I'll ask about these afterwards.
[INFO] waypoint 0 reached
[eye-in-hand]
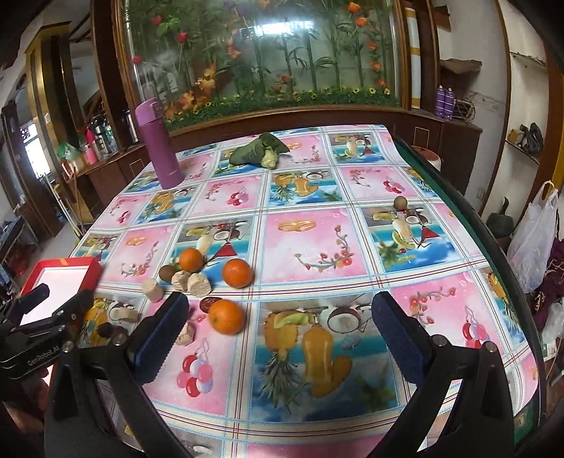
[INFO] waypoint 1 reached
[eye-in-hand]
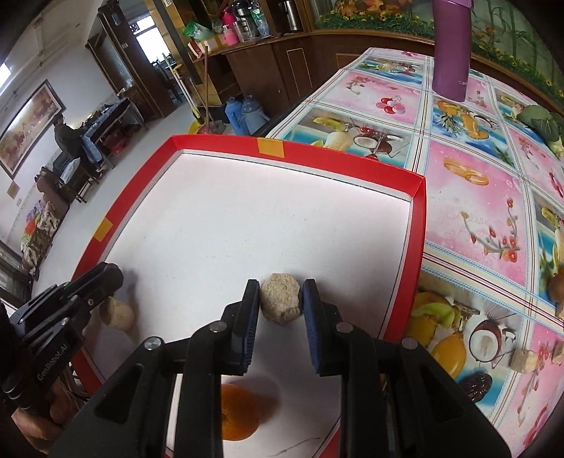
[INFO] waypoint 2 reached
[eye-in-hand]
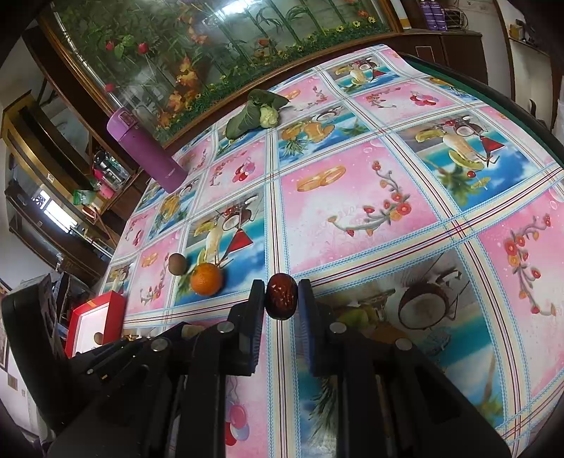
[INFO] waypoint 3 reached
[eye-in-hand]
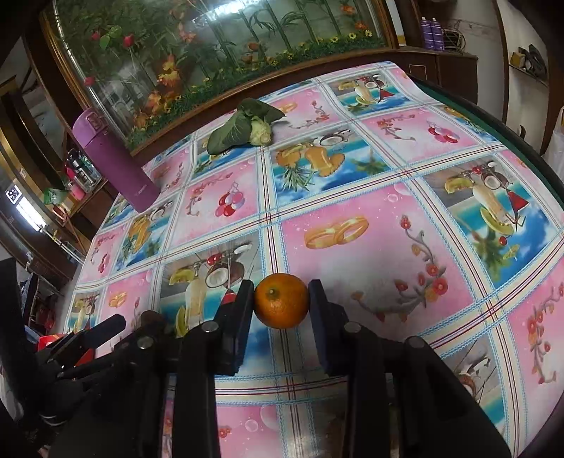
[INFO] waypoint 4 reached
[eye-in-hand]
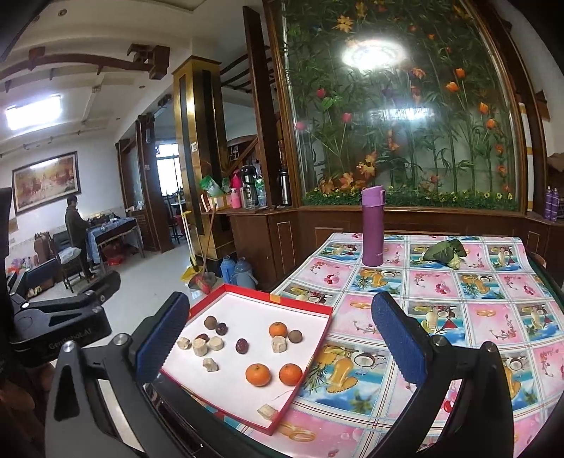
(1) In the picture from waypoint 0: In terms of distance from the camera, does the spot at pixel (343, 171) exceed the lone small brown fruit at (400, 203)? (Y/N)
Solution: Y.
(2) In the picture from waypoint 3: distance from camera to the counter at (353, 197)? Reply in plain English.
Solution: The distance between the lens and the counter at (353, 197) is 190 millimetres.
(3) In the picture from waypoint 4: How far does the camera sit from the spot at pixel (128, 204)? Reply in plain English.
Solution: Relative to the camera, the spot at pixel (128, 204) sits at a depth of 3983 millimetres.
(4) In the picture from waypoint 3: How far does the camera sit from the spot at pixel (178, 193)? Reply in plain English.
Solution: The spot at pixel (178, 193) is at a depth of 333 millimetres.
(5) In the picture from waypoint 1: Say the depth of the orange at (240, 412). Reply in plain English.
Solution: In camera coordinates, the orange at (240, 412) has a depth of 77 millimetres.
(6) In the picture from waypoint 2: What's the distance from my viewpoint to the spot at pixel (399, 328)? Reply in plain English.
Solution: The z-distance from the camera to the spot at pixel (399, 328) is 105 millimetres.
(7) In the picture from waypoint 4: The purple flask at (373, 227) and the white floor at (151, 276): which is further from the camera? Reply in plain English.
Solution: Comparing the purple flask at (373, 227) with the white floor at (151, 276), the object at greater depth is the white floor.
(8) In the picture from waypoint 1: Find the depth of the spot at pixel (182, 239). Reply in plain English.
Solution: The spot at pixel (182, 239) lies at roughly 167 millimetres from the camera.
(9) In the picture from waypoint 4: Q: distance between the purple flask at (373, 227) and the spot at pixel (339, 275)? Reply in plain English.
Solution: The 3D distance between the purple flask at (373, 227) and the spot at pixel (339, 275) comes to 159 millimetres.
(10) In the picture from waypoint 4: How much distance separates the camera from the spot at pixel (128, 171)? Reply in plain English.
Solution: From the look of it, the spot at pixel (128, 171) is 3849 millimetres from the camera.
